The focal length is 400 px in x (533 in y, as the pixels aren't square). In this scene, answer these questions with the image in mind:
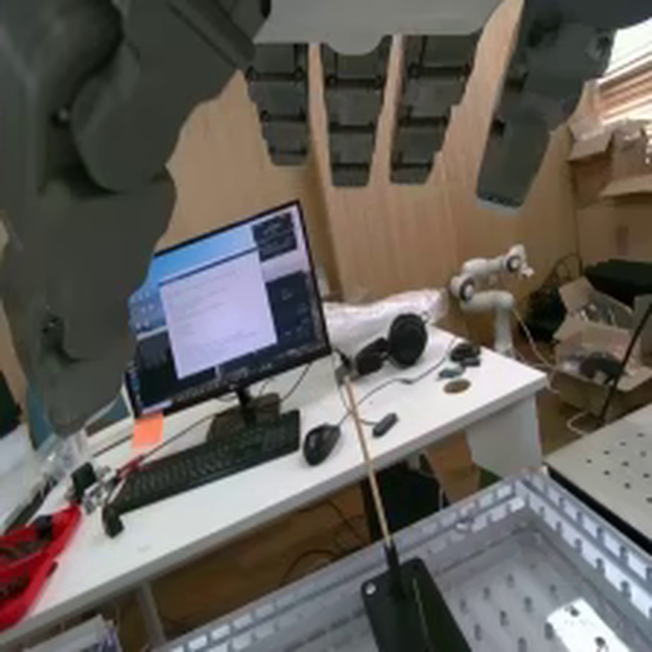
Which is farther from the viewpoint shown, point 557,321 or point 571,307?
point 557,321

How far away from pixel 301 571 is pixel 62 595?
118.4 centimetres

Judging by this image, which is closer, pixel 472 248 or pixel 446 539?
pixel 446 539

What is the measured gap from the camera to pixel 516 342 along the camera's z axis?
3.09 m

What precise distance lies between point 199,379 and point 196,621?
103.9cm

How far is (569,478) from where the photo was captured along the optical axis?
460mm

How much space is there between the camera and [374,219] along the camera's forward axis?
103.46 inches

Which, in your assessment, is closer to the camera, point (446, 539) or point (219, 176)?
point (446, 539)

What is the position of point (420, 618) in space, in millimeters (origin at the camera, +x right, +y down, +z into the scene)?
(81, 199, 357)

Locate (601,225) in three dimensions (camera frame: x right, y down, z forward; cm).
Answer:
(197.2, -54.4, 288.1)

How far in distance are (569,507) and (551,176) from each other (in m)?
3.06

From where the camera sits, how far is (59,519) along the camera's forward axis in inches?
34.28

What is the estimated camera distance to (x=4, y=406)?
1.15m

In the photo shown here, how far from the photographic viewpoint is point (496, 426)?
820 mm

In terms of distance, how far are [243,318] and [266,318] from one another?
0.203ft

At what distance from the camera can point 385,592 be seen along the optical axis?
39.1 cm

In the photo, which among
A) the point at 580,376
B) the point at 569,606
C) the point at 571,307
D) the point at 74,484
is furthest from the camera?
the point at 571,307

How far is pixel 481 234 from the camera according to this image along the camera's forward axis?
285.5cm

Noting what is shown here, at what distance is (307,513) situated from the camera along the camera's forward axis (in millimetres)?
2035

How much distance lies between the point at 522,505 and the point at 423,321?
0.67 m

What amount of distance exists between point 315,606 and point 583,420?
6.977 feet

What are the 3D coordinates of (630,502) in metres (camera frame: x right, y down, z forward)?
(0.308, 0.138, 0.406)

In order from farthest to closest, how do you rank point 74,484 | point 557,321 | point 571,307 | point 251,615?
point 557,321, point 571,307, point 74,484, point 251,615
